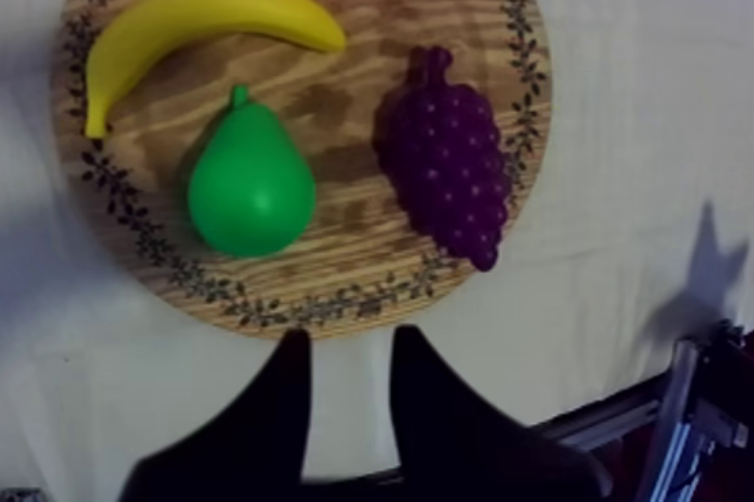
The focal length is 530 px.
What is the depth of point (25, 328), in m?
0.307
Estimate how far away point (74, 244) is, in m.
0.305
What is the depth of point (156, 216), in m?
0.308
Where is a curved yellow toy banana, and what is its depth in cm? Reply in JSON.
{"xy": [183, 14], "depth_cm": 25.4}
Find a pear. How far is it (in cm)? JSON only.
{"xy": [253, 182], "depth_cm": 26.9}
